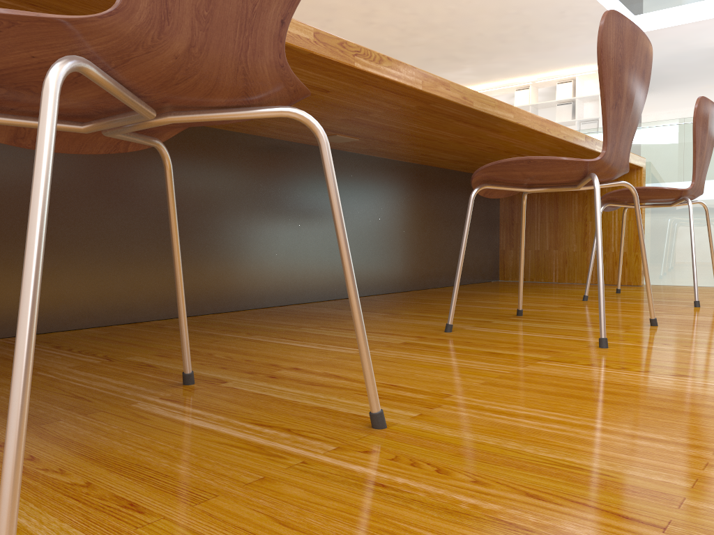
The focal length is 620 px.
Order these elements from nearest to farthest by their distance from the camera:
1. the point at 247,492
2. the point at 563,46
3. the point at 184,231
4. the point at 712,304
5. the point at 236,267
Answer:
the point at 247,492
the point at 184,231
the point at 236,267
the point at 712,304
the point at 563,46

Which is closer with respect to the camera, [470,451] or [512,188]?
[470,451]

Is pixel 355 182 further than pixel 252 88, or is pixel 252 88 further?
pixel 355 182

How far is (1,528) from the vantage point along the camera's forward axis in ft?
1.31

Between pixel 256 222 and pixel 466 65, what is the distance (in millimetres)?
7718

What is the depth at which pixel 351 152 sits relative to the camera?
2357 millimetres

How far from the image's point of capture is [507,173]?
142 centimetres

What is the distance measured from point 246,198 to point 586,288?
1.24m

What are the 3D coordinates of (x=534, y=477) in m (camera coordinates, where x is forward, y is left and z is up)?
(0.56, -0.16, -0.19)

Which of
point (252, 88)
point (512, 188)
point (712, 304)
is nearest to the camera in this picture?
point (252, 88)

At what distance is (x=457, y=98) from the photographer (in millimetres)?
1533

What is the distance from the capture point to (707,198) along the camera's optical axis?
9.38 feet

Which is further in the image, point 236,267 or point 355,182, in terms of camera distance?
point 355,182

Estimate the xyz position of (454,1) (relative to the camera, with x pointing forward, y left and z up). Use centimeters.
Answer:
(693, -110, 298)

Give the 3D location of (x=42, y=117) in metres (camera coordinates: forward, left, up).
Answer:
(0.44, 0.22, 0.11)

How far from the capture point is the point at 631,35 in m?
1.33

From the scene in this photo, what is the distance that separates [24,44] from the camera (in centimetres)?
49

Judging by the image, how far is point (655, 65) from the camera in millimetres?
8926

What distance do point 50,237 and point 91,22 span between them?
3.71 feet

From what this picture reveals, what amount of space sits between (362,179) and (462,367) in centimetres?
146

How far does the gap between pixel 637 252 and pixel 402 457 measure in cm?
265

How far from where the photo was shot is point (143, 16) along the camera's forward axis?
511mm

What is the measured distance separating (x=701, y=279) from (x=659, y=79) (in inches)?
320
